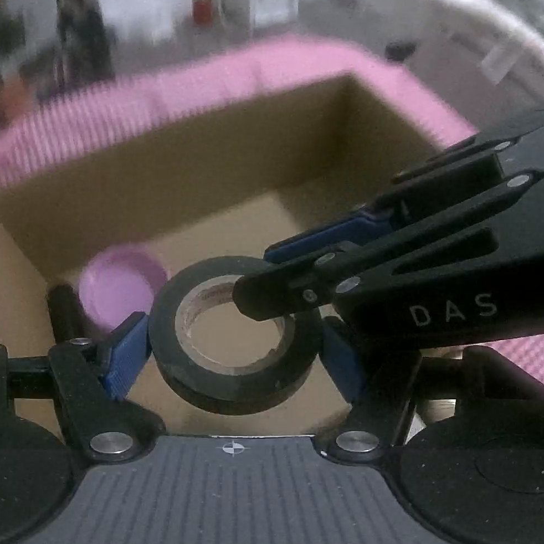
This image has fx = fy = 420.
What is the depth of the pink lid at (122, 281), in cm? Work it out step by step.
Actual span ≈ 6.6 cm
Opposite edges: (81, 302), (159, 263)
Apparent span = sqrt((159 - 81)^2 + (302 - 263)^2) = 87 px
Distance = focal length * actual span / apparent span = 420 * 6.6 / 87 = 31.9 cm
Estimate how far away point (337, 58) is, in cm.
51.9
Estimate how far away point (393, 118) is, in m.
0.289
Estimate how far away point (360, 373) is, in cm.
10.3
